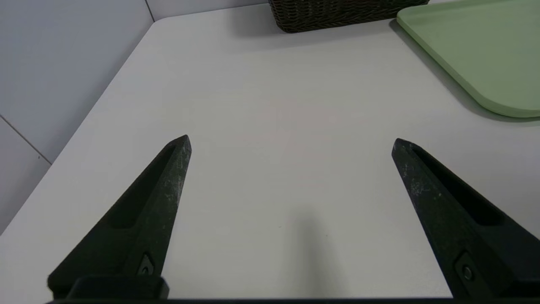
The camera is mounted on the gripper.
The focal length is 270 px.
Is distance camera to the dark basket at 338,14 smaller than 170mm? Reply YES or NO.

NO

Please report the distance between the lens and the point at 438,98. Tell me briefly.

It's roughly 275mm from the lens.

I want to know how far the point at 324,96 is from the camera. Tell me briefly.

It's 300mm away.

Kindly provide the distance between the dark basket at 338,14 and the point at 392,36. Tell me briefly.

Roughly 91mm.

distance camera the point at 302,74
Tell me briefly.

Roughly 340mm.

